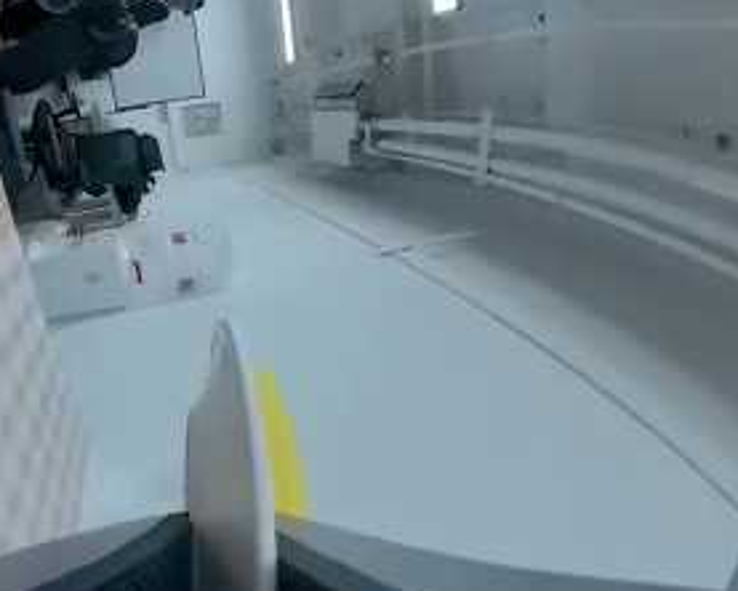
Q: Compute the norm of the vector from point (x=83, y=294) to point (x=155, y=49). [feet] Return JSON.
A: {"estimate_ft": 9.5}
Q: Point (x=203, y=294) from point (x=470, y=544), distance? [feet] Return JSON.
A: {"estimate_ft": 4.5}
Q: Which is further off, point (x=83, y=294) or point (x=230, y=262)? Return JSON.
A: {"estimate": "point (x=230, y=262)"}
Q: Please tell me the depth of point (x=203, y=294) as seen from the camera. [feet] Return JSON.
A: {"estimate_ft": 5.4}
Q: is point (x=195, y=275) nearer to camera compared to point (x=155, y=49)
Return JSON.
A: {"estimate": true}
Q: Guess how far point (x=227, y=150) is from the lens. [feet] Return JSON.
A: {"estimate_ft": 16.6}
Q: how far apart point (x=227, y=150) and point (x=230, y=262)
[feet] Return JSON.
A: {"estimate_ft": 13.2}
